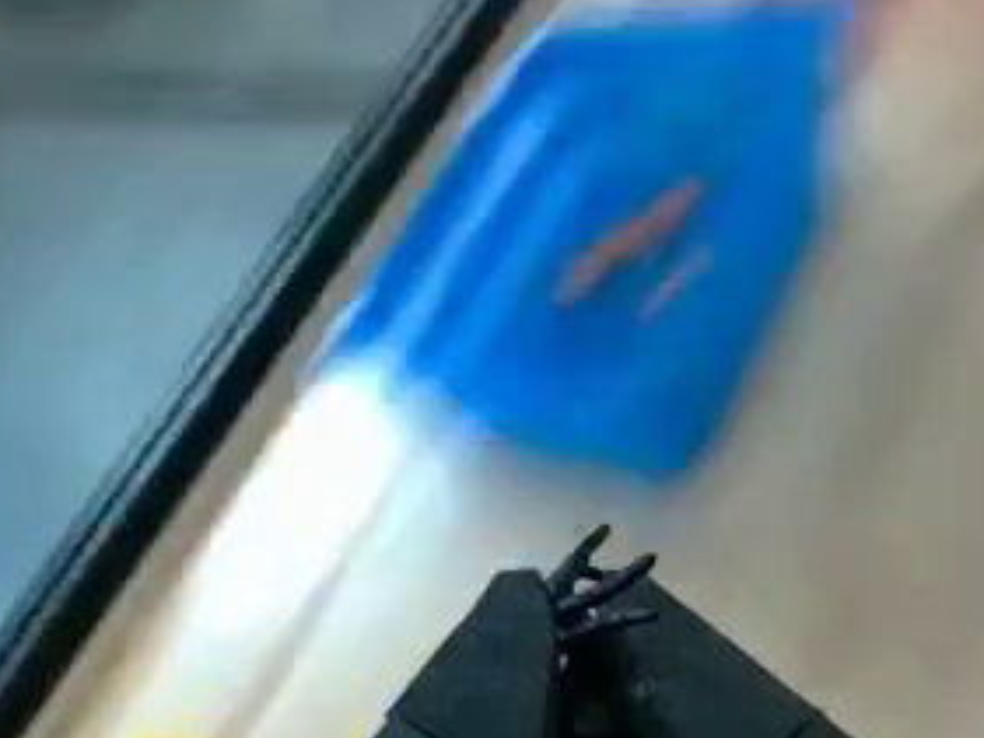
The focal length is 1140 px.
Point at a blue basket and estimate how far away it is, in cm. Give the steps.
Location: (660, 99)
Edges: (478, 119), (791, 275)
Apparent size = √((791 − 478)² + (275 − 119)²) = 350 px
Physical size ≈ 11.9 cm
Depth = focal length × physical size ÷ apparent size = 1140 × 11.9 ÷ 350 = 38.8 cm
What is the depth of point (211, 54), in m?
2.790
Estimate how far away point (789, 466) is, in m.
0.318
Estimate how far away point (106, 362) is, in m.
2.203
